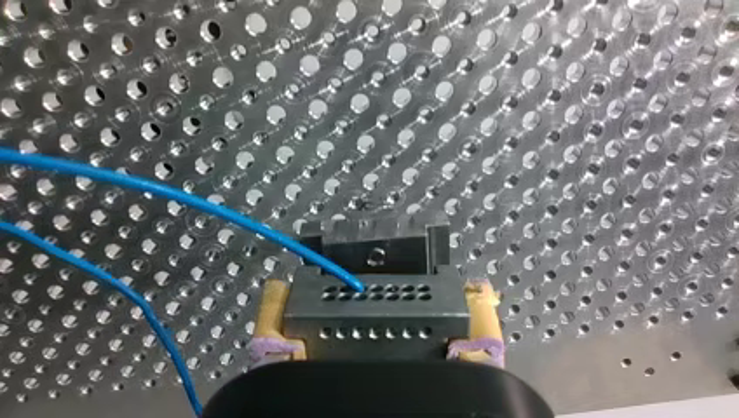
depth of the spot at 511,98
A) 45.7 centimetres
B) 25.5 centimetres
B
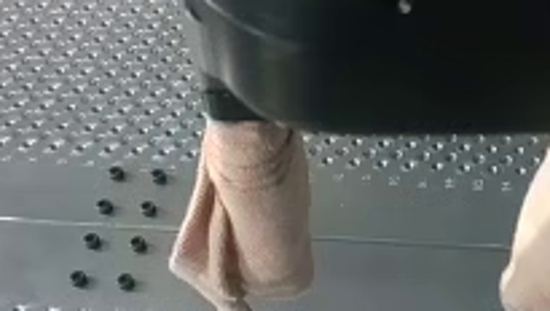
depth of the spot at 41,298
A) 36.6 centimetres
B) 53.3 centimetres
B
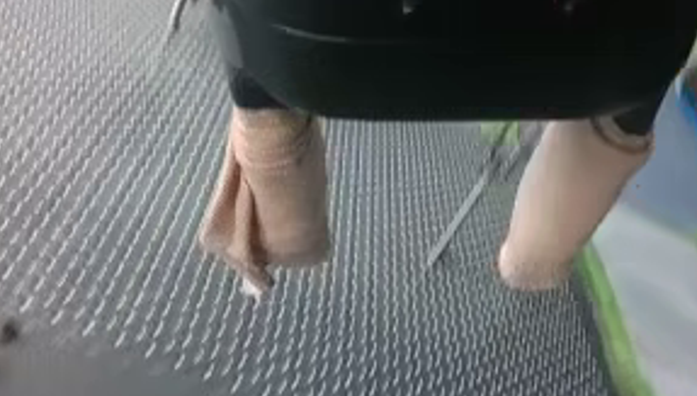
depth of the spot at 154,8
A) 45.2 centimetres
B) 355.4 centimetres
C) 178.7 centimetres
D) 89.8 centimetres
D
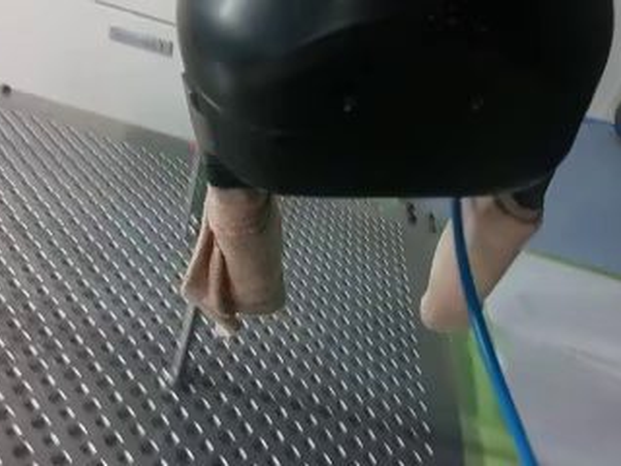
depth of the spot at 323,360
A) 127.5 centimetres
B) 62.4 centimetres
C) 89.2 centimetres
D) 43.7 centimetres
D
